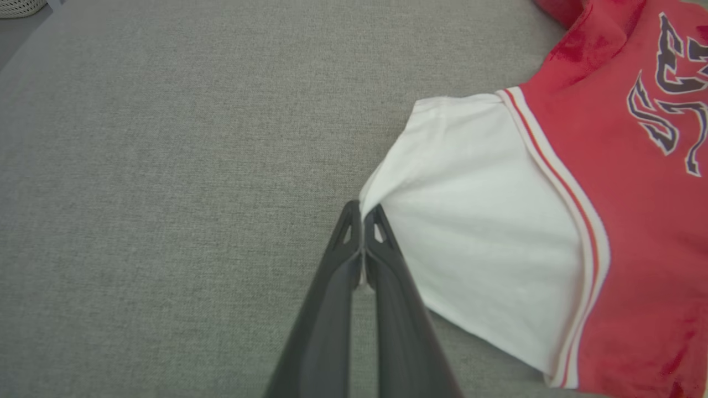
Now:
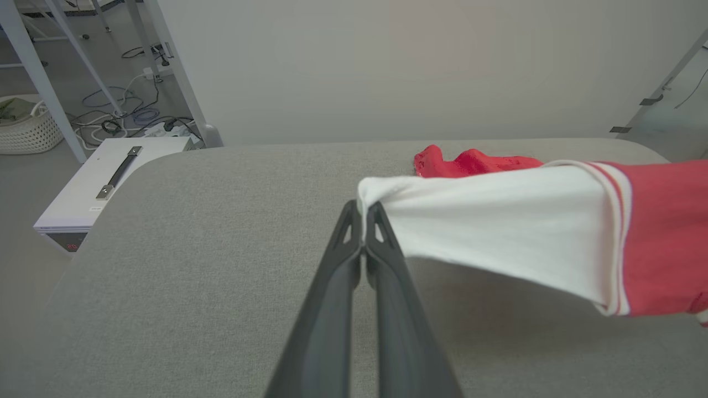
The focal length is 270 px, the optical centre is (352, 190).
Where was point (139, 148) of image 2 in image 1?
out of view
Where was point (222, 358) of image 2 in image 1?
[149, 262]
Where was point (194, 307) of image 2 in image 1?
[113, 171]
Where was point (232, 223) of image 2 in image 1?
[195, 46]
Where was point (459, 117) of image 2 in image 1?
out of view
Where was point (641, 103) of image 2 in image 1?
out of view
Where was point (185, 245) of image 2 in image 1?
[116, 76]
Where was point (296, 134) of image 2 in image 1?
out of view
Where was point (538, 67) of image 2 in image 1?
out of view
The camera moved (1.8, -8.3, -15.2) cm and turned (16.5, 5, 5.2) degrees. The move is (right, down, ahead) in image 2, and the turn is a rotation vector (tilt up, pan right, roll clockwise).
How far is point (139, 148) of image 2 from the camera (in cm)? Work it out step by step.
Same point in image 1: out of view, so can't triangulate
Estimated depth: about 75.7 cm
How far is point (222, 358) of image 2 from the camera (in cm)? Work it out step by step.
Same point in image 1: (149, 262)
Lens distortion: small
With the camera's turn undone = (149, 262) rotated by (-16.5, -5, -5.2) degrees = (87, 391)
Parallax in x = 87 - 222 = -135 px
Pixels from centre = 87 - 352 = -265 px
Depth = (focal length * move right - pixels from centre * move ahead) / parallax = (270 * 1.8 - (-265) * (-15.2)) / (-135) = (486 - 4028) / (-135) = -3542 / (-135) = 26.2 cm
